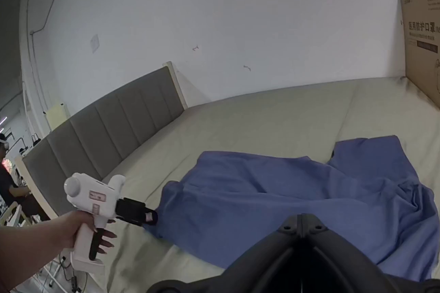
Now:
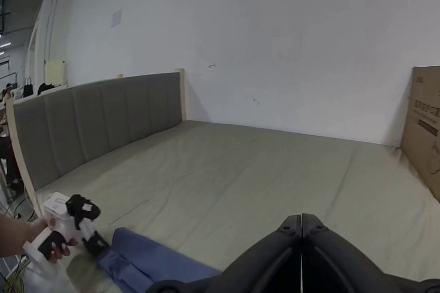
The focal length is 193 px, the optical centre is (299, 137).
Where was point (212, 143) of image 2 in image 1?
[212, 119]
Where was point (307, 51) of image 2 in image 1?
[282, 2]
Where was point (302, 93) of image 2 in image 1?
[289, 46]
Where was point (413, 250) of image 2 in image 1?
[432, 180]
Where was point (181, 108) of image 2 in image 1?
[179, 98]
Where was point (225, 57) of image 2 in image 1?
[204, 36]
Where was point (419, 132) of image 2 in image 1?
[420, 53]
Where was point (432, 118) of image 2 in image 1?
[429, 35]
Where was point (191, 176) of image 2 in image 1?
[194, 155]
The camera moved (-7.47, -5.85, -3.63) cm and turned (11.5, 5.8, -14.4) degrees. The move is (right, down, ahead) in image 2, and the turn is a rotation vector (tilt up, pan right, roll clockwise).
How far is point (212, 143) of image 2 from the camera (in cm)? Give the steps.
Match in image 1: (212, 119)
Lens distortion: too large to triangulate
Depth by eye ≈ 90.8 cm
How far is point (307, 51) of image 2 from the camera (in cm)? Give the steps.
Match in image 1: (282, 2)
Lens distortion: too large to triangulate
Depth by eye ≈ 104.1 cm
